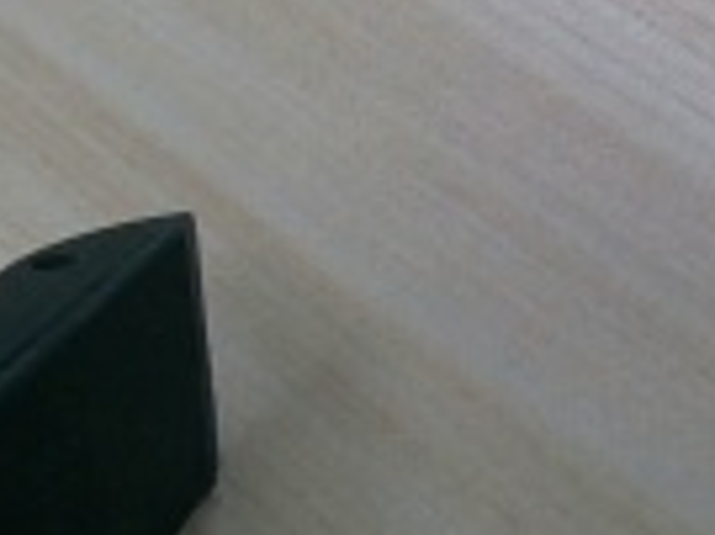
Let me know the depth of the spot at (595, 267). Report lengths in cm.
10.6 cm

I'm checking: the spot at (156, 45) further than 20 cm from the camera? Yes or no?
No

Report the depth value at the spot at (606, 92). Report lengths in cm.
11.2 cm

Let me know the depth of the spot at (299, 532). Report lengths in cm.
10.3 cm

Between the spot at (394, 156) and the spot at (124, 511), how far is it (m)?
0.049 m

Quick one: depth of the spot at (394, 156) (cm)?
11.5 cm

